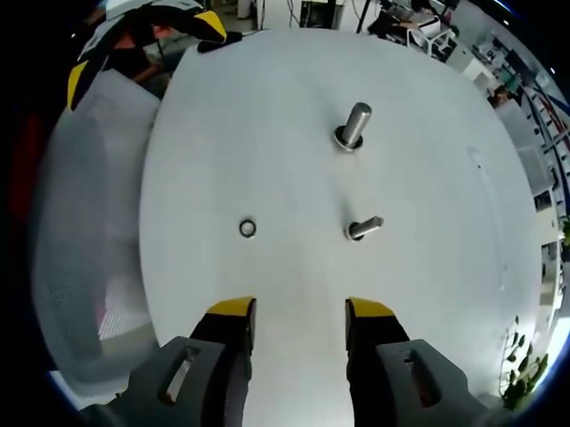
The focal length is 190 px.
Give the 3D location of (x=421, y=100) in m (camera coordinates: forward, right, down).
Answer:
(0.258, 0.258, -0.236)

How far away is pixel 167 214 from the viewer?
0.18m

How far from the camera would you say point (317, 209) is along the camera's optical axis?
19.1 centimetres

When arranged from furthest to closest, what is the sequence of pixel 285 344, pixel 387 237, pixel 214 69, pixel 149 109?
pixel 214 69 > pixel 149 109 > pixel 387 237 > pixel 285 344

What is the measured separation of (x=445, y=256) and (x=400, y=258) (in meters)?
0.08

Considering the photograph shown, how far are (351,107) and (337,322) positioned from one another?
0.907 ft

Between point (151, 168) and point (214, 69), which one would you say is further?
point (214, 69)

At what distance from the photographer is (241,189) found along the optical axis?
0.19 m

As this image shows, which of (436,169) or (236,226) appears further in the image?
(436,169)

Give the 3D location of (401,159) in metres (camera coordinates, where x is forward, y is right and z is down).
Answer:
(0.214, 0.144, -0.077)

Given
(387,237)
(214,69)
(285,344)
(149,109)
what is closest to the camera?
(285,344)

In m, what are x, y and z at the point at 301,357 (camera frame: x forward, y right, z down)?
(0.153, 0.008, 0.143)

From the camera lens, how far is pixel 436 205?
0.20 metres

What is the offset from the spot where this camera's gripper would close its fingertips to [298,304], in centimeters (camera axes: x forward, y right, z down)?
(4.2, 0.1, 2.3)

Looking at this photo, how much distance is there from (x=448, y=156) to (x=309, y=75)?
10.68 inches

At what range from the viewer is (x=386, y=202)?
7.78 inches

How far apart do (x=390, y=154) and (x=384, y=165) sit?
2.4 cm

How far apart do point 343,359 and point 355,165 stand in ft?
0.72

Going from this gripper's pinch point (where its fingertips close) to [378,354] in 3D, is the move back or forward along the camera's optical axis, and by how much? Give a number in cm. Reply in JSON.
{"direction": "back", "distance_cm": 7.3}

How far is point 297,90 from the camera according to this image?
0.24 meters

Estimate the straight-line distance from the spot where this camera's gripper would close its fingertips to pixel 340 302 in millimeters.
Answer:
66

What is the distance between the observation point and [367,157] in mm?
211

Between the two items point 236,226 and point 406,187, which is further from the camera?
point 406,187

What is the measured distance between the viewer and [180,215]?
0.604 ft

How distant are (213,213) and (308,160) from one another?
119 mm

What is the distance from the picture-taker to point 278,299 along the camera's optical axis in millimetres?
168

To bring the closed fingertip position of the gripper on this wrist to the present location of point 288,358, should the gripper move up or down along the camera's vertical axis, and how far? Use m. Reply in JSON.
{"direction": "down", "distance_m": 0.083}
